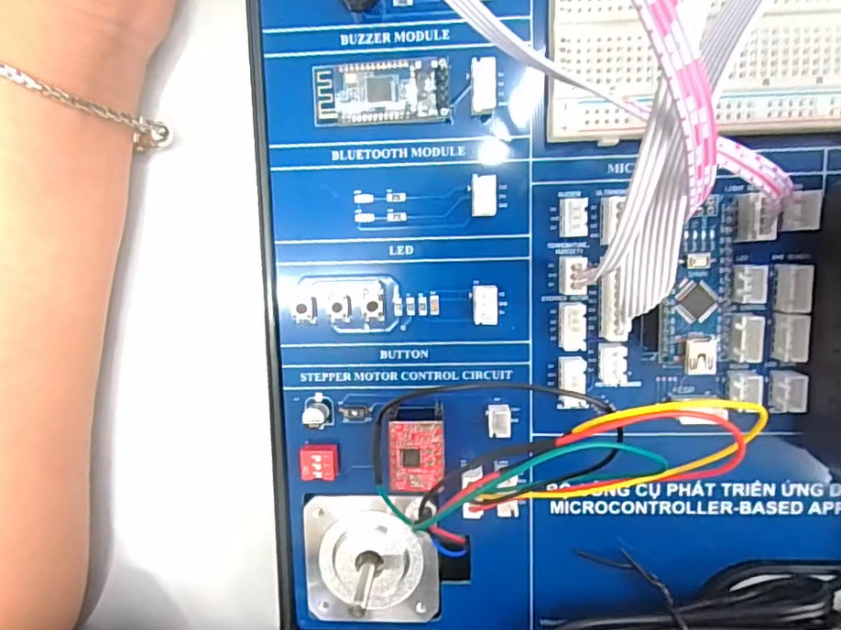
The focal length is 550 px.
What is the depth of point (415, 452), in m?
0.154
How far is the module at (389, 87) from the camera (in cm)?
15.2
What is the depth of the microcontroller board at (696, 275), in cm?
14.9
